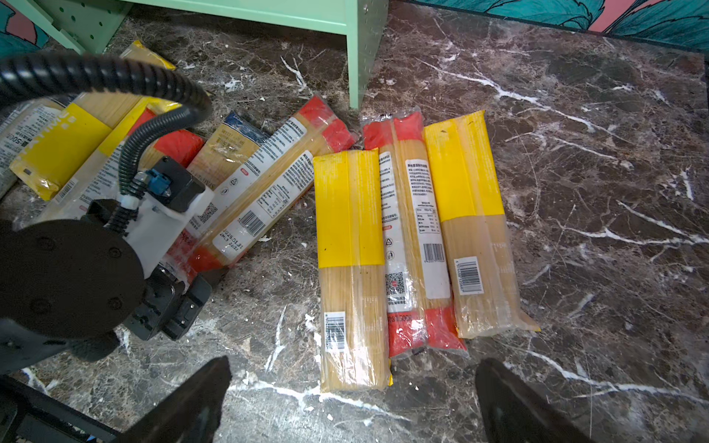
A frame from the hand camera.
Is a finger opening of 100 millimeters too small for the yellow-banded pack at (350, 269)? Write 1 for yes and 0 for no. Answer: 0
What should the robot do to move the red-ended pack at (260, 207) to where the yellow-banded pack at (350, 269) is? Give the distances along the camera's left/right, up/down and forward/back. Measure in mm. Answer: right by 112 millimeters, down by 68 millimeters and back by 25 millimeters
